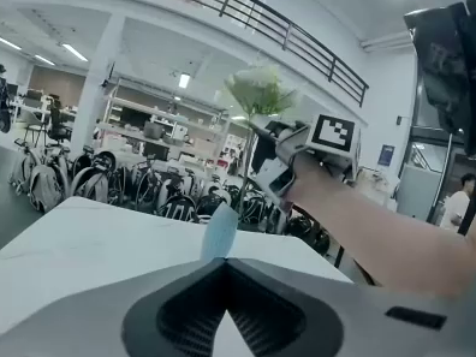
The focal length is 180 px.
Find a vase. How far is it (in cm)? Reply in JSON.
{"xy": [221, 231], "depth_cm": 31.5}
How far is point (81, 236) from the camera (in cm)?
26.5
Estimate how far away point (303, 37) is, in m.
2.891
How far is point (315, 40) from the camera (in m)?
2.876
